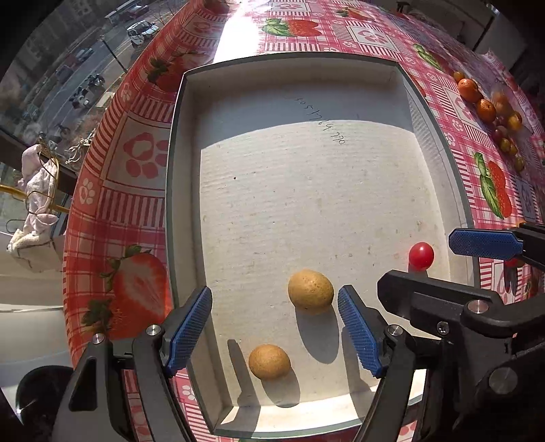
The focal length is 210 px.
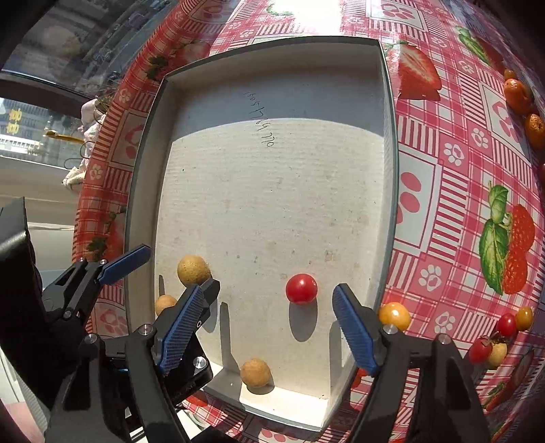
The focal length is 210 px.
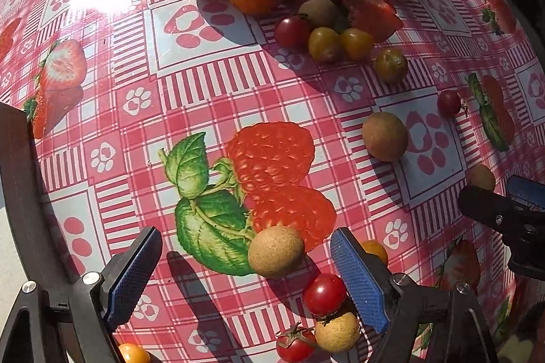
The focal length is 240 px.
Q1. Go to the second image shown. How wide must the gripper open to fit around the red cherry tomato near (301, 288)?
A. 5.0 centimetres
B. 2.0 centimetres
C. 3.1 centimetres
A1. B. 2.0 centimetres

